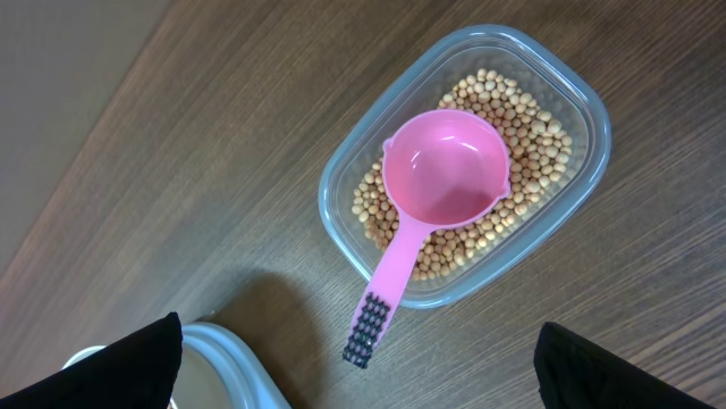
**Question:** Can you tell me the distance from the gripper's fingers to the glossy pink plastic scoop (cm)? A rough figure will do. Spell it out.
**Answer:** Seventeen centimetres.

